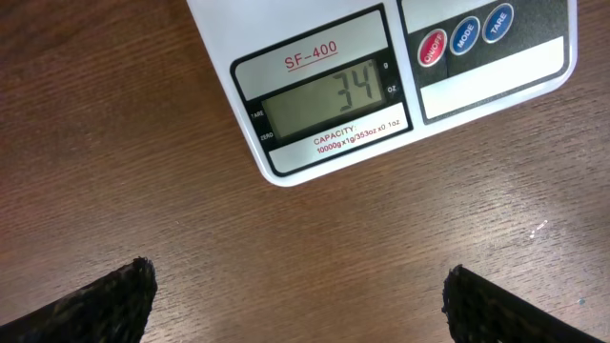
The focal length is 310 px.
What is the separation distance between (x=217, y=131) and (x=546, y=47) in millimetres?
158

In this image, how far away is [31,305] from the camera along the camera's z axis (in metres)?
0.180

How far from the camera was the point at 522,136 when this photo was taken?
16.3 cm

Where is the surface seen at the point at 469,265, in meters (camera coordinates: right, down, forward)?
(0.096, 0.054, 0.180)

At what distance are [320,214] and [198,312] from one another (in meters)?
0.094

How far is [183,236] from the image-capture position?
17.2 centimetres

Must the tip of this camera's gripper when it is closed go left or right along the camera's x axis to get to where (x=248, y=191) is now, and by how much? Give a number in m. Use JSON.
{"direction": "left", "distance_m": 0.030}

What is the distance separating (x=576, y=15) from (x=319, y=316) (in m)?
0.195

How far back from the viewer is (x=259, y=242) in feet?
0.570

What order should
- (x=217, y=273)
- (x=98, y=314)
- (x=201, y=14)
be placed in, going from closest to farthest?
(x=98, y=314) → (x=201, y=14) → (x=217, y=273)

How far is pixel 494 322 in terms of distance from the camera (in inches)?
2.90

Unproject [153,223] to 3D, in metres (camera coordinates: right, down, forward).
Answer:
(-0.084, 0.028, 0.170)

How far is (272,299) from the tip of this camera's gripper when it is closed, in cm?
9.8

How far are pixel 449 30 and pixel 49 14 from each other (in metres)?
0.183

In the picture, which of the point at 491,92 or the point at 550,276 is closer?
the point at 491,92

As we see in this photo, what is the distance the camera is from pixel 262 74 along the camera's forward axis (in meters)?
0.133

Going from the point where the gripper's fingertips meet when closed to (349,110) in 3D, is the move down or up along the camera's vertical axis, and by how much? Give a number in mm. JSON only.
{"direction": "up", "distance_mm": 62}

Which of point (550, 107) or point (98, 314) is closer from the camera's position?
point (98, 314)

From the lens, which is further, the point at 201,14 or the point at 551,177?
the point at 551,177

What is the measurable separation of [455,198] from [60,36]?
0.216 meters

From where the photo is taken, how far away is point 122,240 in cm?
17.2

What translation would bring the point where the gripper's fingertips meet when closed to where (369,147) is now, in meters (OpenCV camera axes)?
(0.031, -0.046, 0.052)

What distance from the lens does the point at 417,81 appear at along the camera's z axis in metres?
0.138

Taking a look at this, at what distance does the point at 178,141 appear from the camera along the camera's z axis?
6.29 inches

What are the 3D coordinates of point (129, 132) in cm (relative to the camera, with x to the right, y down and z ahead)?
(-9.1, -2.0, 15.8)

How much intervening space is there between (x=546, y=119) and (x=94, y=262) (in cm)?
25.9

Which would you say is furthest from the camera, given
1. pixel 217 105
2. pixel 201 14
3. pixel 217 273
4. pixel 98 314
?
pixel 217 273
